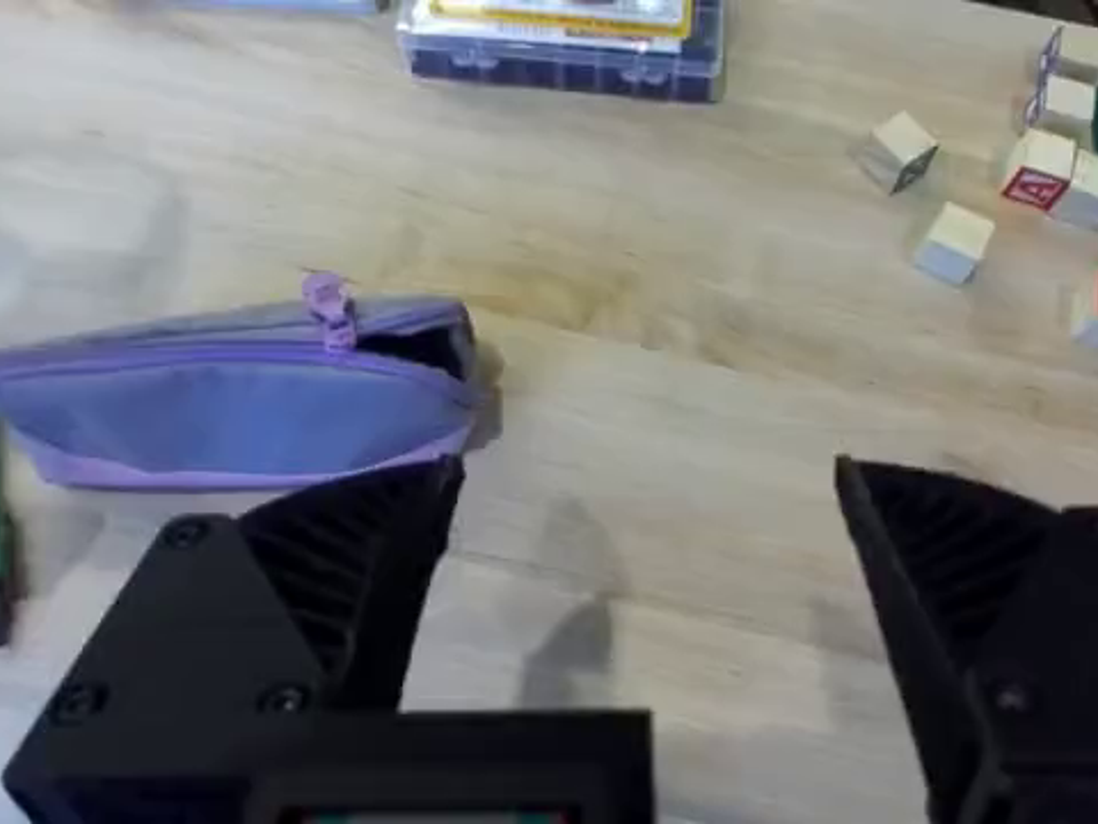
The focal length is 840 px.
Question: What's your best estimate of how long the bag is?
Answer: 223 mm

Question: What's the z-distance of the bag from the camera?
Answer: 372 mm

